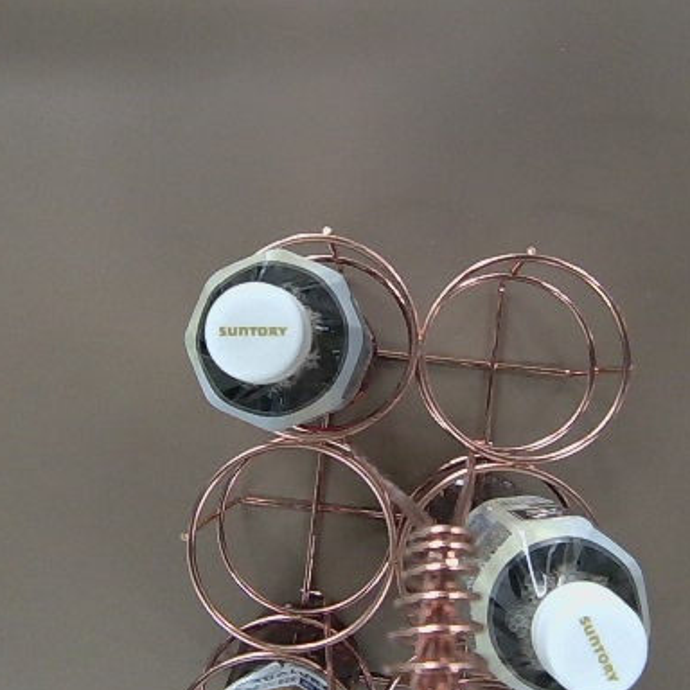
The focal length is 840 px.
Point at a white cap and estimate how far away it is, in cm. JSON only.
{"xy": [592, 642], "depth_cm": 24.4}
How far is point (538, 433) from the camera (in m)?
0.455
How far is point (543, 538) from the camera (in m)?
0.278
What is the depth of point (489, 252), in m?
0.462
